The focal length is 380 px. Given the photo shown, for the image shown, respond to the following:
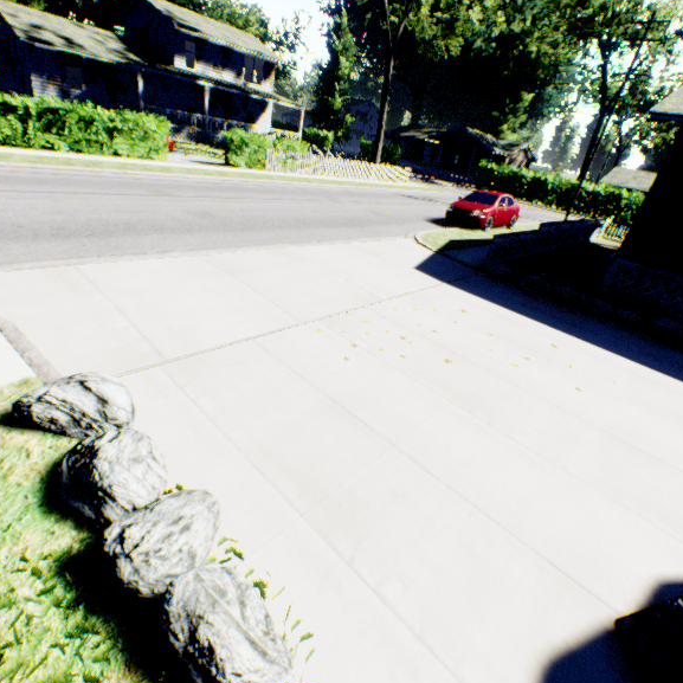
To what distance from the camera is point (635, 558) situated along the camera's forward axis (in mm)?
3246

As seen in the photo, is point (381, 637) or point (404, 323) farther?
point (404, 323)

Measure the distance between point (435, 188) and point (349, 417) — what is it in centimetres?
3324

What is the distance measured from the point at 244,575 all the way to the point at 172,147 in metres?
24.1

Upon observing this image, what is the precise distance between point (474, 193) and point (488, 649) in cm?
1831

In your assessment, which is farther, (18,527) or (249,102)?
(249,102)

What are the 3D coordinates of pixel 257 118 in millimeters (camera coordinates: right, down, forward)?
(-8663, -22972, 38494)

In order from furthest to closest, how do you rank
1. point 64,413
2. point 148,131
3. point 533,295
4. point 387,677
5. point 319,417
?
1. point 148,131
2. point 533,295
3. point 319,417
4. point 64,413
5. point 387,677

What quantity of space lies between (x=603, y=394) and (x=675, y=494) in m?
1.87

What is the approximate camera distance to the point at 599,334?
795 centimetres

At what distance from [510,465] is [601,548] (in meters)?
0.97

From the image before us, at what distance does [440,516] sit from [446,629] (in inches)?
33.8

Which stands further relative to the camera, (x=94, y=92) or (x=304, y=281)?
(x=94, y=92)

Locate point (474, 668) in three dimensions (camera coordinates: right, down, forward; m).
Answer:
(0.81, 1.99, 2.36)

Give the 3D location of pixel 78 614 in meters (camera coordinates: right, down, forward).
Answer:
(-1.49, 1.55, 2.22)

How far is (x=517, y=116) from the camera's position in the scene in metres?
69.0

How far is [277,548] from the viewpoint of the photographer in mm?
2796

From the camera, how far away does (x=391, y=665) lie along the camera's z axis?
2.30 m

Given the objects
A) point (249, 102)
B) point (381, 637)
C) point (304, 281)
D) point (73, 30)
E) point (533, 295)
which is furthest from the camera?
point (249, 102)

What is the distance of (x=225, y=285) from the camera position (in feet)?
21.5

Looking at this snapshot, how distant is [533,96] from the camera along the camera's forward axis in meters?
70.3

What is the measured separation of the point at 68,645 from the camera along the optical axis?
2.14 m

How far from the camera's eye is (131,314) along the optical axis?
5213 millimetres
